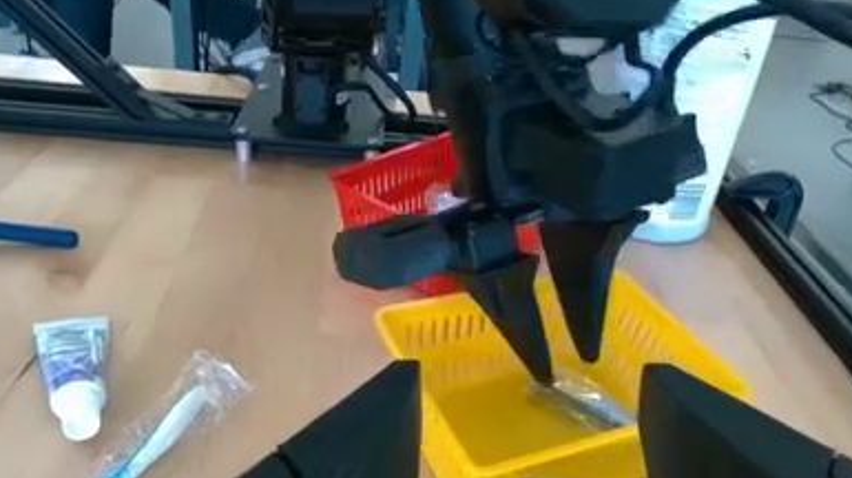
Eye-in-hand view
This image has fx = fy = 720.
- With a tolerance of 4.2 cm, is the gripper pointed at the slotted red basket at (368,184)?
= nope
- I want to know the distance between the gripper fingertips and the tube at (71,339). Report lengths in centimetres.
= 35.0
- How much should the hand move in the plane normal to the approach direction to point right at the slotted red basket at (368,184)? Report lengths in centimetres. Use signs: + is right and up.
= -8.2, -6.2
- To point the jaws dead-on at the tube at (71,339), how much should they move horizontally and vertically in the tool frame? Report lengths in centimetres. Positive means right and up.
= -22.3, -11.0
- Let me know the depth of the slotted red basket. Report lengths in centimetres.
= 50.1
